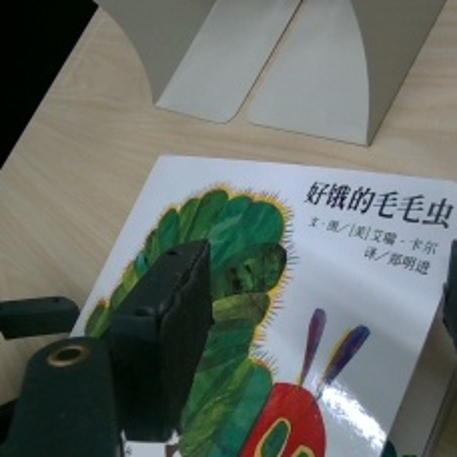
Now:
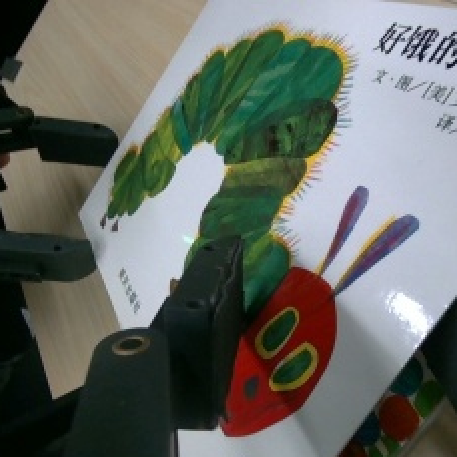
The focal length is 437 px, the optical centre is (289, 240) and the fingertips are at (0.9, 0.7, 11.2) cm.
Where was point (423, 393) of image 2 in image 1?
out of view
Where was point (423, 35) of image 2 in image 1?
[339, 189]
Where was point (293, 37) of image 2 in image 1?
[236, 194]
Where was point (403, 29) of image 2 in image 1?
[323, 185]
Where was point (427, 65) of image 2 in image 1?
[347, 211]
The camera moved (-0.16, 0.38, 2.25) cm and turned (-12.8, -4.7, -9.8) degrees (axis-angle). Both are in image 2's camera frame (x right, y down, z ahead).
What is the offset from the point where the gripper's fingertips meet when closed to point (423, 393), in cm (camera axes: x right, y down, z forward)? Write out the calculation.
Match in image 1: out of view, so can't triangulate
Estimated depth ≈ 9.1 cm
Right of the camera = (x − centre x) × depth / focal length = (423 − 289) × 9.1 / 437 = 2.8 cm
Down from the camera = (y − centre y) × depth / focal length = (393 − 240) × 9.1 / 437 = 3.2 cm
Offset = (right, down, depth) − fingertips = (2.8, 3.2, 9.1) − (0.9, 0.7, 11.2) = (1.9, 2.5, -2.1) cm
If I closed now, would that point be between the fingertips? maybe
